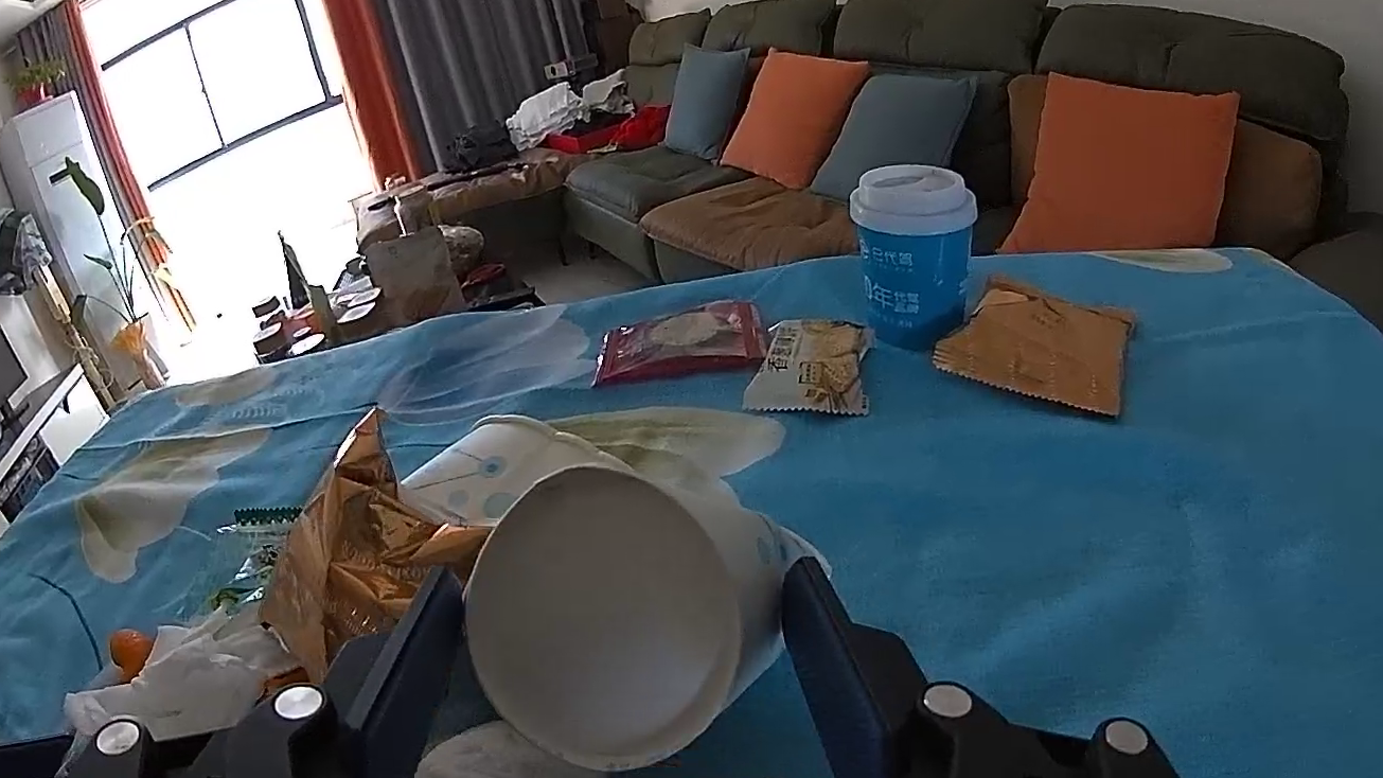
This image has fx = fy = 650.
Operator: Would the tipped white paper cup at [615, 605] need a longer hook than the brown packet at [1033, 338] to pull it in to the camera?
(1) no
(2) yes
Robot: 1
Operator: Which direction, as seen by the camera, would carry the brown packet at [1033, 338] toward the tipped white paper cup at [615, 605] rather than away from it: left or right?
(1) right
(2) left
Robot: 2
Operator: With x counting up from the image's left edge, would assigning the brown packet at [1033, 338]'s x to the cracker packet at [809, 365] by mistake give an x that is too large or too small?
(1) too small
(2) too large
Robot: 2
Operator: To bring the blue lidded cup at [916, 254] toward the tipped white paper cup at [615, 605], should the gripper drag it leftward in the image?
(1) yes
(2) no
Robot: 1
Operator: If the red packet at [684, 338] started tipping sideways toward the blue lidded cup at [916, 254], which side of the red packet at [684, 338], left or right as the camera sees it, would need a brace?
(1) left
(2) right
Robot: 2
